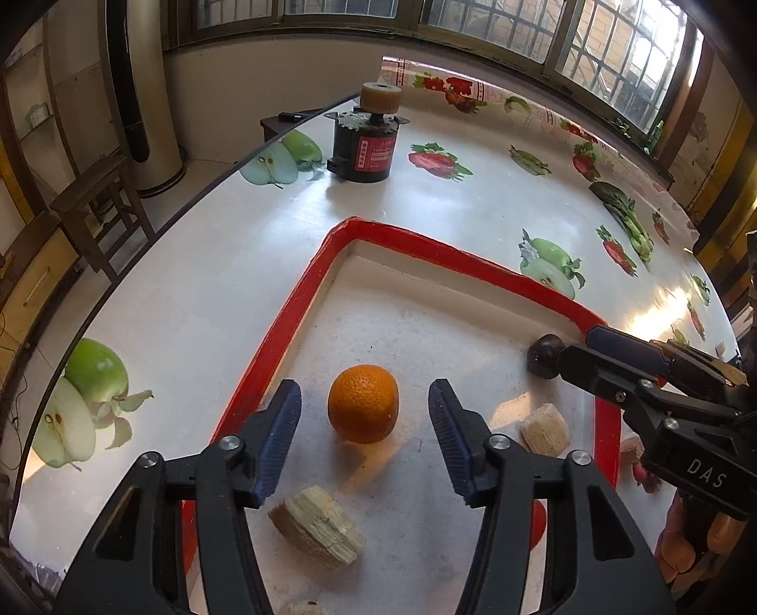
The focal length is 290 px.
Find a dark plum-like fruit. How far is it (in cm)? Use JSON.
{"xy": [545, 351], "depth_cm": 14.8}
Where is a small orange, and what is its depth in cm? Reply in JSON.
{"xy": [364, 396], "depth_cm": 10.7}
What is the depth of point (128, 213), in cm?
106.5
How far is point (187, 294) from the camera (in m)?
0.16
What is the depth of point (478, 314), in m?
0.18
